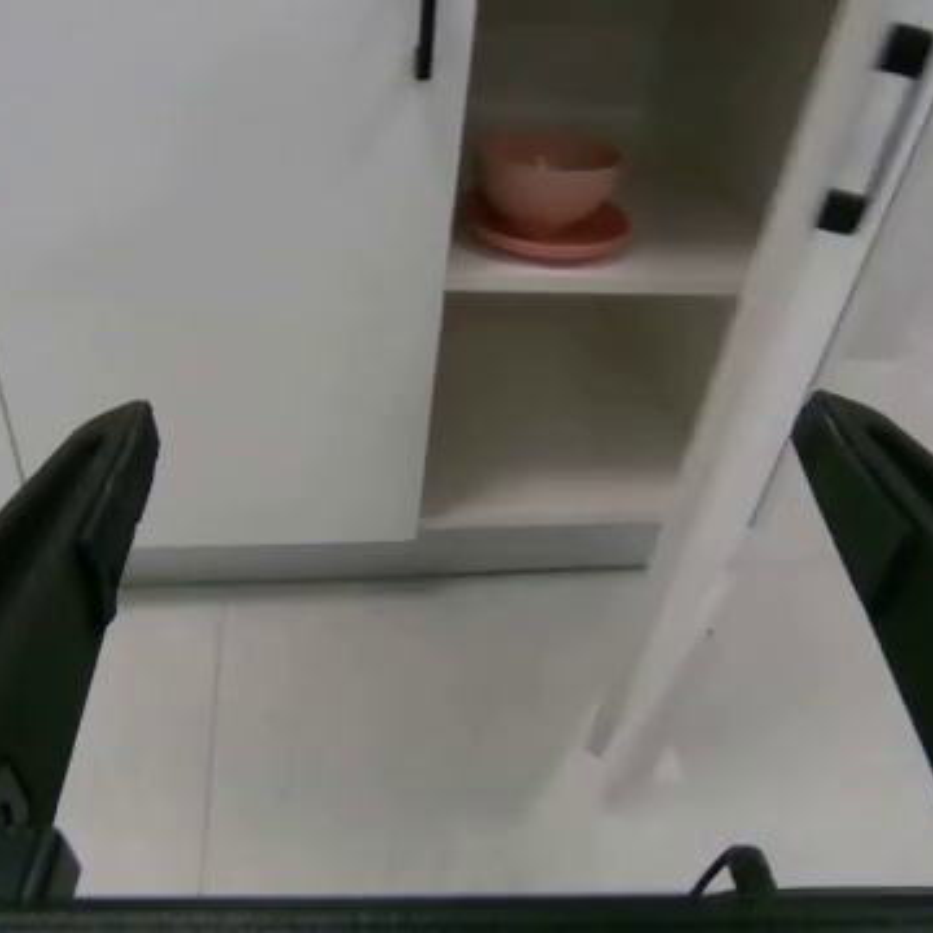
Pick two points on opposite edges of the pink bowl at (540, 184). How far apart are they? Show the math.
Actual span ≈ 12.7 cm
Endpoints: (483, 184), (615, 184)
Apparent span = 615 − 483 = 132 px
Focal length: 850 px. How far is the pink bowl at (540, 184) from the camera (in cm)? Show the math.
Depth = focal length × actual span / apparent span = 850 × 12.7 / 132 = 81.8 cm
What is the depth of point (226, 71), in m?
0.630
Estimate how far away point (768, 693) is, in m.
0.943
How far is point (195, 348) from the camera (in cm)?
76.1
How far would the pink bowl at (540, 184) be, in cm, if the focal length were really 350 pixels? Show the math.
Depth = focal length × actual span / apparent span = 350 × 12.7 / 132 = 33.7 cm
